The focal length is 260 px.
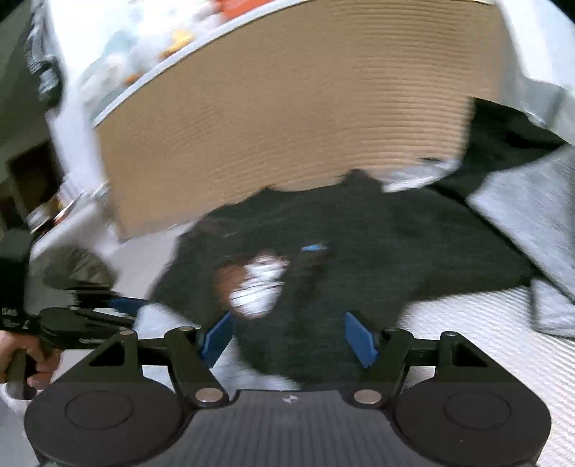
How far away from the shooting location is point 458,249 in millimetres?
213

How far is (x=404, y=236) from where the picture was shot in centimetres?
25.9

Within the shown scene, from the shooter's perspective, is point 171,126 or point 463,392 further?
point 171,126

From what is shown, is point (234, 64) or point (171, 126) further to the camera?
point (171, 126)

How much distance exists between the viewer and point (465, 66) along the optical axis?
0.304 meters

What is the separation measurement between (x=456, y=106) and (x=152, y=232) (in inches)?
30.70

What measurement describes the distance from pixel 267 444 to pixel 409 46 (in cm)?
53.6

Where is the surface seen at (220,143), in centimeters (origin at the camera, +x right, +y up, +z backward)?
(-14.2, 23.6, -51.6)

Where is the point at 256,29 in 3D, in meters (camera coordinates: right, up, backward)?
(-0.063, 0.444, -0.383)

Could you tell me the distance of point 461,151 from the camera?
1.165 feet

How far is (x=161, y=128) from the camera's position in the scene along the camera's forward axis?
54.3cm

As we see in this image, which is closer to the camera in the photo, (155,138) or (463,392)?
(463,392)

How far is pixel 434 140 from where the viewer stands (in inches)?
15.08

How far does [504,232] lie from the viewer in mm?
187

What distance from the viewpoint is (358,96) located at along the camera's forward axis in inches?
15.62

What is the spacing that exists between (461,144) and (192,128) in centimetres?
54.7

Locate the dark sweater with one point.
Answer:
(359,252)

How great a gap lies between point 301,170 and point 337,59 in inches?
8.93
